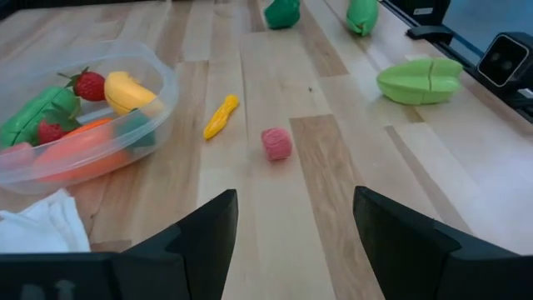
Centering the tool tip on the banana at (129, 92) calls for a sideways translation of 14.6 cm left.
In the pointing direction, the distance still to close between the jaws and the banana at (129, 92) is 16.8 cm.
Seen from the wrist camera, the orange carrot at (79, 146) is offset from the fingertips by 15.1 cm left.
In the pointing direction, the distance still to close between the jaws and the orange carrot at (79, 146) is 9.1 cm.
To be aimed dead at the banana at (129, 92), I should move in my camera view up.
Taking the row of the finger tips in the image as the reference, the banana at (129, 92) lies above it.
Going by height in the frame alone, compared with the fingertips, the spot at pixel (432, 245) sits lower.
